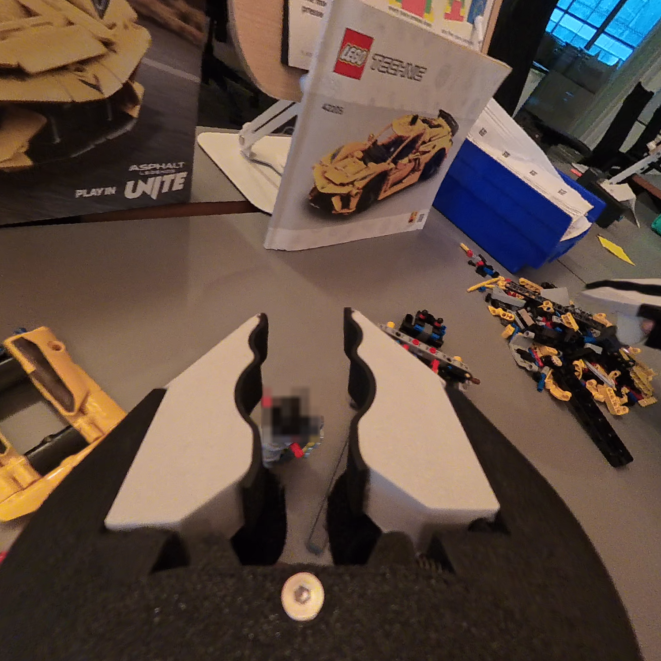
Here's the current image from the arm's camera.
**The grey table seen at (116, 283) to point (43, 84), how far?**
Roughly 0.122 metres.

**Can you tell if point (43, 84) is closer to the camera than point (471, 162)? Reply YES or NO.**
YES.

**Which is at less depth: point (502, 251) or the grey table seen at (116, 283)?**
The grey table seen at (116, 283).

